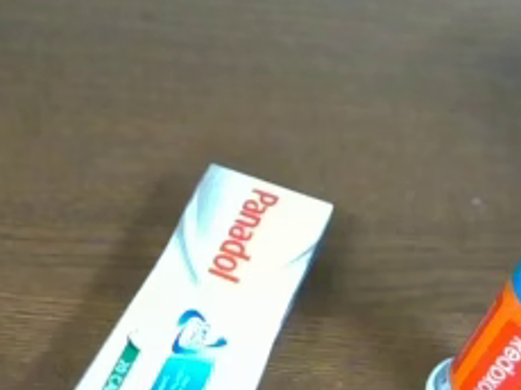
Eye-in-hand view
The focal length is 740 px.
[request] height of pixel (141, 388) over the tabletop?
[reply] 2.9 centimeters.
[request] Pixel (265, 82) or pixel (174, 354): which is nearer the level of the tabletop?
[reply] Pixel (265, 82).
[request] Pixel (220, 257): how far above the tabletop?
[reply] 3.1 centimeters.
